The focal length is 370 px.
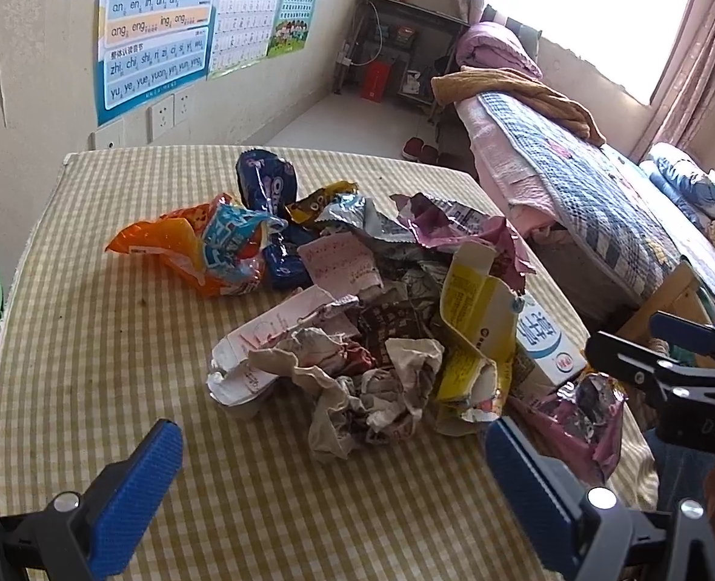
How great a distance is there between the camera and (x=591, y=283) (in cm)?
55.1

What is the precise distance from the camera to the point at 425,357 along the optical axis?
18.5 centimetres

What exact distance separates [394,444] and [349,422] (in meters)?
0.052

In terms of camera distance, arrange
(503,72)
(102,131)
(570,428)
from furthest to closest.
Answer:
1. (503,72)
2. (102,131)
3. (570,428)

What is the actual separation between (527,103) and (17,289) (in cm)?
161.1

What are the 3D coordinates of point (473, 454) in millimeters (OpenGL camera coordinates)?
(78, -107, -221)

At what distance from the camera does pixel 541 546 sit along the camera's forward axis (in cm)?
6.4

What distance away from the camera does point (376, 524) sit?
6.90 inches

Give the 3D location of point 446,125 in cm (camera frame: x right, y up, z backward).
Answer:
(51.6, 94.9, -195.8)

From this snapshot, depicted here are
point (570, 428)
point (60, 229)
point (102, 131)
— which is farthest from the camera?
point (102, 131)

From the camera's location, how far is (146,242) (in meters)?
0.237

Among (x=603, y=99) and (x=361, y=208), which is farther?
(x=603, y=99)

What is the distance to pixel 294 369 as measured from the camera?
162 mm

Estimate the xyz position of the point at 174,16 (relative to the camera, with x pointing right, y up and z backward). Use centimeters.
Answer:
(-36.4, 58.0, -54.7)

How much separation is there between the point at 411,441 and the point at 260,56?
1.253 metres

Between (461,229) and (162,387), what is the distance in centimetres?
24.5

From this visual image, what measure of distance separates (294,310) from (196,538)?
0.144 m

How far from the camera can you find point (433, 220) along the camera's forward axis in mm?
302

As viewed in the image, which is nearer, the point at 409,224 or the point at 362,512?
the point at 362,512

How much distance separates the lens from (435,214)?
30.3 cm

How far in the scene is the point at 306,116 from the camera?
1.753 meters

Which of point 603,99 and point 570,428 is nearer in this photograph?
point 570,428

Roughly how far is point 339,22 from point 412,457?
2167 mm
